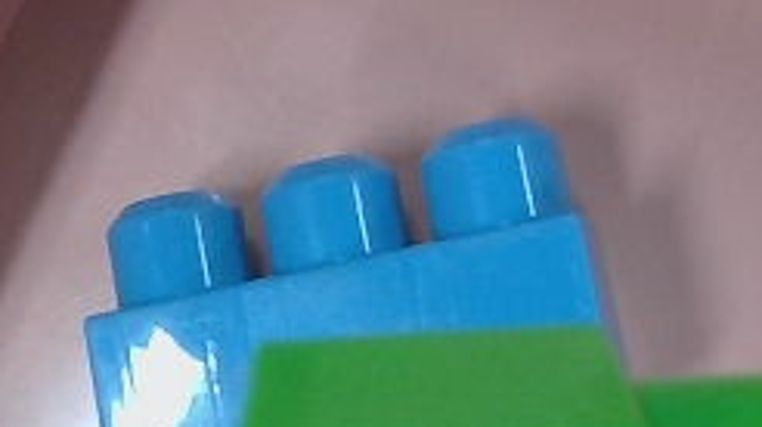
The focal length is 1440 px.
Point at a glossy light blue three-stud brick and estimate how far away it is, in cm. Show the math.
Position in the image: (506, 261)
Opposite edges: (93, 369), (594, 254)
Size in the image = sqrt((594 - 93)**2 + (369 - 254)**2) = 514 px
Real size ~ 9.4 cm
Depth = focal length * real size / size in the image = 1440 * 9.4 / 514 = 26.3 cm
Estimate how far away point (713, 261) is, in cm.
28.3
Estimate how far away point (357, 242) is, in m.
0.260
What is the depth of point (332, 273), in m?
0.258
